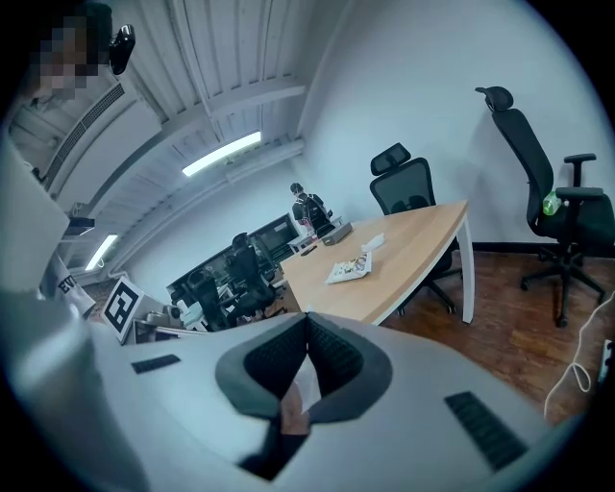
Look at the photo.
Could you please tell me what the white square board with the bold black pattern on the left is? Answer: It appears to be a printed visual marker, similar to those that cameras detect.
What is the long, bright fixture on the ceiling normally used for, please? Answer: Lighting the room.
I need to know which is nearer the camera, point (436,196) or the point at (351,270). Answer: point at (351,270)
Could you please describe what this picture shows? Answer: It is a tilted fisheye view of an office, with a light wooden table, black office chairs, a person in the background and part of a grey gripper in the foreground.
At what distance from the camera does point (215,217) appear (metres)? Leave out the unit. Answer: 2.90
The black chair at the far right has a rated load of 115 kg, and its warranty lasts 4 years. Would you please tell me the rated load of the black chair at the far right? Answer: 115 kg.
